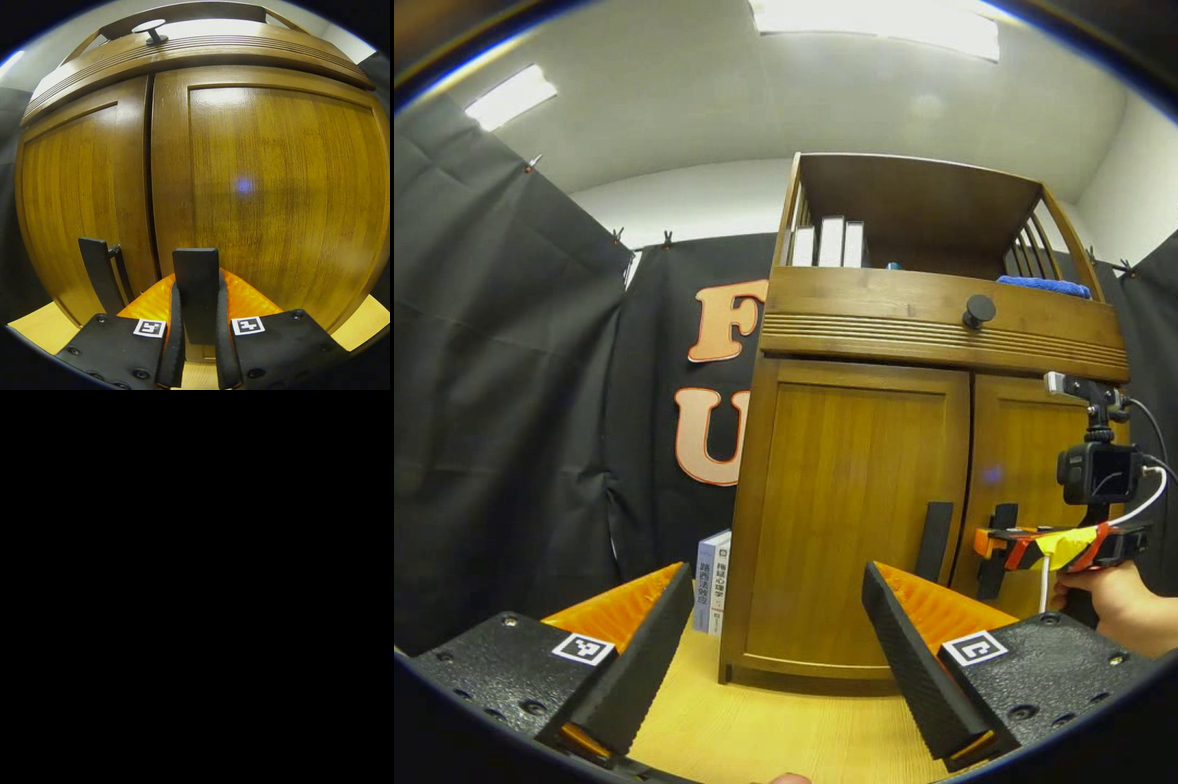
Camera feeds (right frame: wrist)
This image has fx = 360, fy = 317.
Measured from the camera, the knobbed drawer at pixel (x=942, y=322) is 15.6 inches away.
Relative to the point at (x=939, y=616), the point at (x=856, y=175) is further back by 22.0 inches.
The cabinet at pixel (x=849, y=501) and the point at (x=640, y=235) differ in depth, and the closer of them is the cabinet at pixel (x=849, y=501).
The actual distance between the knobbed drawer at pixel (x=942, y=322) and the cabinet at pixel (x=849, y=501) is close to 10.6 inches.
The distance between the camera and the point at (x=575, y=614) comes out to 3.0 inches.
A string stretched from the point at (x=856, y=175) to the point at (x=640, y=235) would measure 45.7 inches.
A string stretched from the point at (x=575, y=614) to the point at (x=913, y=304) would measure 18.0 inches.
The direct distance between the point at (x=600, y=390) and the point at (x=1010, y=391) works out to 44.2 inches.
